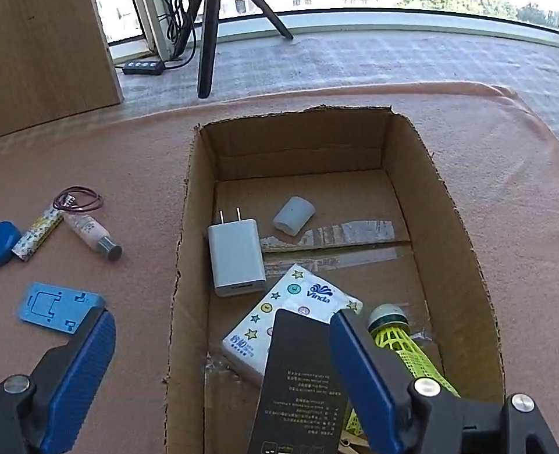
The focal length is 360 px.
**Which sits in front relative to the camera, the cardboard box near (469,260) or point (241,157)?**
the cardboard box near (469,260)

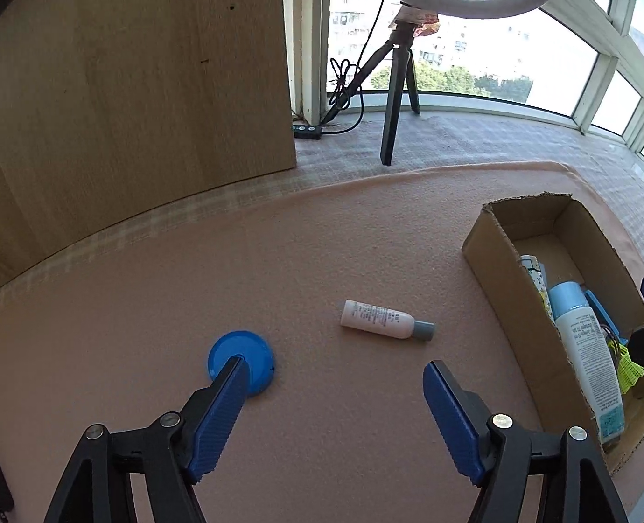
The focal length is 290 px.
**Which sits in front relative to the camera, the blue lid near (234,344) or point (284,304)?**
the blue lid near (234,344)

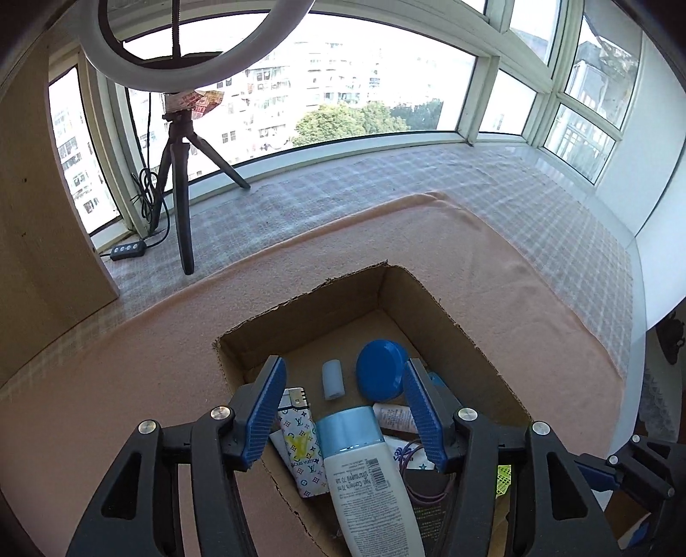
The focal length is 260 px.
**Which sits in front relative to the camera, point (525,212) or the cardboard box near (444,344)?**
the cardboard box near (444,344)

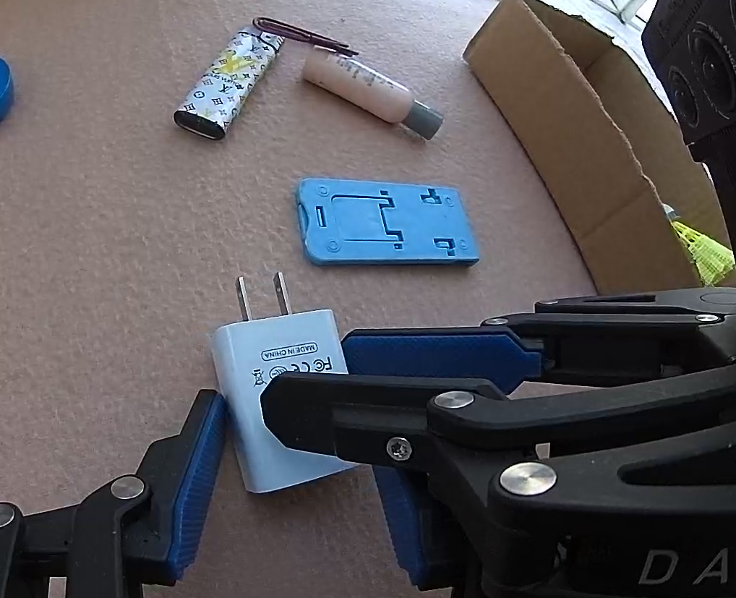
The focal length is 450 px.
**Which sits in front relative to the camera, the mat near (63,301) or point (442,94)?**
the mat near (63,301)

